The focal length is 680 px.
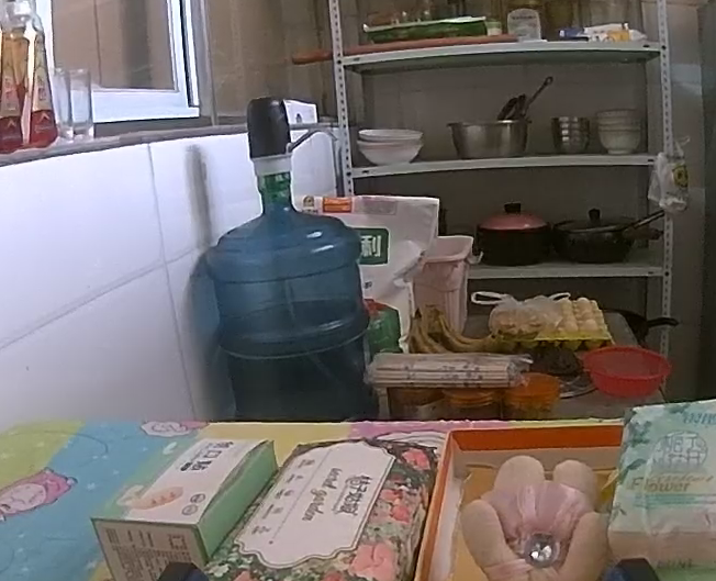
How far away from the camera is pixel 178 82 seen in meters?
1.30

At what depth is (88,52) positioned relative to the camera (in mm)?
996

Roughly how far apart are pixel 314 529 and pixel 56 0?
94.4cm

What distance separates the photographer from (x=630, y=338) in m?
1.54

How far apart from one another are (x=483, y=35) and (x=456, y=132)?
0.33 m

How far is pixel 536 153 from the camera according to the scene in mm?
2175

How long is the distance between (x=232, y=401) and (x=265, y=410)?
0.297ft

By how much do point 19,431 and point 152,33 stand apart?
0.89 m

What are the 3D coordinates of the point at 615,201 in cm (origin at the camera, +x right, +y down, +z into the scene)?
(87.1, -32.4, 218.6)

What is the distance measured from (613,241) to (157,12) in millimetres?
1464

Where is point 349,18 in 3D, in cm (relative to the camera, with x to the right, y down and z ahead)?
(-4.0, -90.6, 211.0)

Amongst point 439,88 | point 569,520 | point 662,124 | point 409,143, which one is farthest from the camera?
point 439,88

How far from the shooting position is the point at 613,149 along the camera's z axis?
6.955 ft

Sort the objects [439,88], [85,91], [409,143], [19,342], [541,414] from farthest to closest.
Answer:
[439,88] → [409,143] → [541,414] → [85,91] → [19,342]

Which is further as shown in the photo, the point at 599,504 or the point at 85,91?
the point at 85,91

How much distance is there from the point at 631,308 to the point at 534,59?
2.834 ft

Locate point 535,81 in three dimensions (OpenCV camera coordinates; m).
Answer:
(0.586, -0.726, 2.175)

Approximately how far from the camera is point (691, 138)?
2077 millimetres

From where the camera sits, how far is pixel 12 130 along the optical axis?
2.180 ft

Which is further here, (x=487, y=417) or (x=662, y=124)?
(x=662, y=124)

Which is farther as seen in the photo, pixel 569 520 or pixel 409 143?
pixel 409 143

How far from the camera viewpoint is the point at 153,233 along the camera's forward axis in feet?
3.22

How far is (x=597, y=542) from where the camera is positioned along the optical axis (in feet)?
0.83
